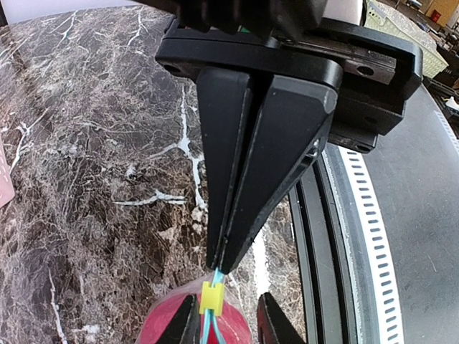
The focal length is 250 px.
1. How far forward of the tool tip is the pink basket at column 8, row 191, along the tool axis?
10.8cm
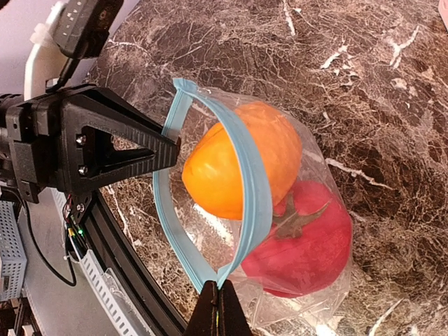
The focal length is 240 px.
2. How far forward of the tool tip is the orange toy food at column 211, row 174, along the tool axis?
4.3cm
